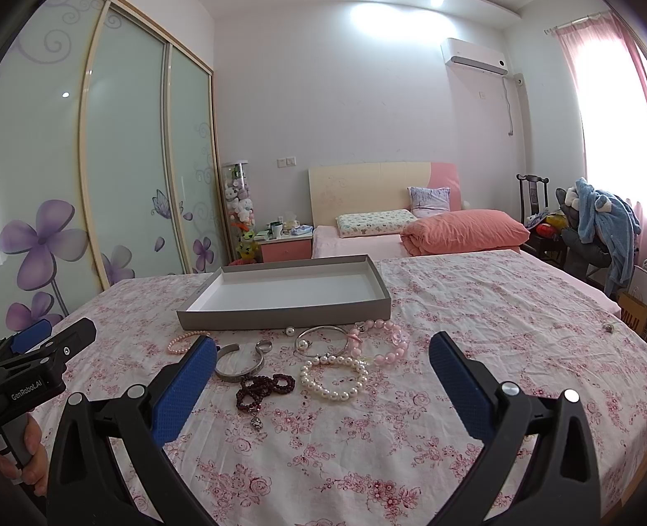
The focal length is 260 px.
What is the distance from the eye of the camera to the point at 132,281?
2.002 feet

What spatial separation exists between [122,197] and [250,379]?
132.6 centimetres

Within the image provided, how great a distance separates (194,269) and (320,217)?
119.2 centimetres

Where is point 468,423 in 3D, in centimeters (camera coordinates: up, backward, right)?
(-5.4, -6.3, 4.9)

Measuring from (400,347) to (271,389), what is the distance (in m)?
0.152

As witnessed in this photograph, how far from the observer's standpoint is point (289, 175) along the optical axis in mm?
2295

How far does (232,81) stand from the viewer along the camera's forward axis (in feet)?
6.467

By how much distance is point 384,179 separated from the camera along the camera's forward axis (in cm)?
224.0

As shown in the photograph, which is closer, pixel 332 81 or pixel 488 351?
pixel 488 351

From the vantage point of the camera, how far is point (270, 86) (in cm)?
201.3

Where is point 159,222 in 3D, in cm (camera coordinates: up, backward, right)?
(25.4, -136.1, -103.6)

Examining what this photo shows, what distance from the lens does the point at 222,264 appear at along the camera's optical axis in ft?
7.479

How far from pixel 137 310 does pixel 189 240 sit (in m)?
1.438

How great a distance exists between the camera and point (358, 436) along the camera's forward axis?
0.177m

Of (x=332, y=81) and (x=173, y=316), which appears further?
(x=332, y=81)

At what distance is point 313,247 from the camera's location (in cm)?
197.4

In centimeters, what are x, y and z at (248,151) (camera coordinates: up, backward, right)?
(106.4, -221.4, -72.0)

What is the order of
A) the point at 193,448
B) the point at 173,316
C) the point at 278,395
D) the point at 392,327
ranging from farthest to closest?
the point at 173,316 → the point at 392,327 → the point at 278,395 → the point at 193,448

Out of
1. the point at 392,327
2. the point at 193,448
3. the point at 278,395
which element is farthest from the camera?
the point at 392,327

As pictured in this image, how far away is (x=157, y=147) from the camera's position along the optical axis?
4.248ft

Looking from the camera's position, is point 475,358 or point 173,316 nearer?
point 475,358

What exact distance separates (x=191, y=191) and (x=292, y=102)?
4.110ft

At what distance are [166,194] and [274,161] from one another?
44.00 inches
